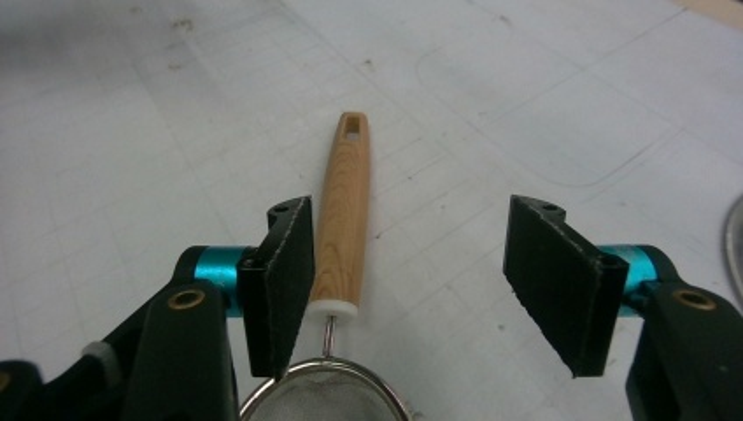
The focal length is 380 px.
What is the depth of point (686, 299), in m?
0.065
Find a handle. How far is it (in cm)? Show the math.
Pixel: (344, 207)
Edges: (321, 212), (367, 217)
Span in the image = √((367 − 321)² + (217 − 212)²) = 46 px
Real span ≈ 2.2 cm
Depth = focal length × real span / span in the image = 380 × 2.2 / 46 = 18.2 cm
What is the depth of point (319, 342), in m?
0.160
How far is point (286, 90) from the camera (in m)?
0.251
